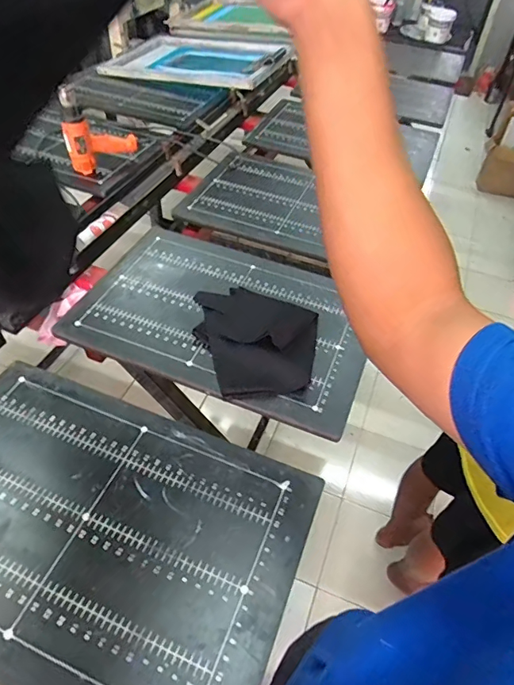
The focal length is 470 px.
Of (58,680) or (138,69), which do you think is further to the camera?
(138,69)

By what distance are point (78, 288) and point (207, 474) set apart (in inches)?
23.62

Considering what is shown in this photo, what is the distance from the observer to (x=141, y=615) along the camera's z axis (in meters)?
0.607

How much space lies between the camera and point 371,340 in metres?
0.390

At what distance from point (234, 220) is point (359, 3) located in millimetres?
967

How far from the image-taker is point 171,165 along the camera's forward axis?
140.9 centimetres

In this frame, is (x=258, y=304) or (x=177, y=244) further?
(x=177, y=244)

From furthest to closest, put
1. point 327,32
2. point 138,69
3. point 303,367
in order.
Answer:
1. point 138,69
2. point 303,367
3. point 327,32

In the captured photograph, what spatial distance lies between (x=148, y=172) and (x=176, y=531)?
1.095 meters

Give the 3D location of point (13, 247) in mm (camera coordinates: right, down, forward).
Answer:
(-303, -118, 578)

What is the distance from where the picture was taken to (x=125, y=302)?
1018 mm

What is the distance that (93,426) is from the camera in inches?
31.00

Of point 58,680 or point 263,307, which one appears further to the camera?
point 263,307

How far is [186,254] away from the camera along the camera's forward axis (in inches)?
45.29

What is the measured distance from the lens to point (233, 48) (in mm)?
2333

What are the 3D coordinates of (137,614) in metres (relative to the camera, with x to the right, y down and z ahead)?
(-0.156, 0.355, 0.608)

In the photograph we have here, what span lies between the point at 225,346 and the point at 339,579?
99.6 cm

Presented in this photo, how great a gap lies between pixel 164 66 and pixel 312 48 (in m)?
2.275

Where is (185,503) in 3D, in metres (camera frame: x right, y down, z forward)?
(-0.109, 0.244, 0.709)

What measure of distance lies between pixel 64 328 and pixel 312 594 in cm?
109.9

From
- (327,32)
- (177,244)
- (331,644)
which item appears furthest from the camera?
(177,244)

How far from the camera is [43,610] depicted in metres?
0.605

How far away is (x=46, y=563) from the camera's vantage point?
0.645m
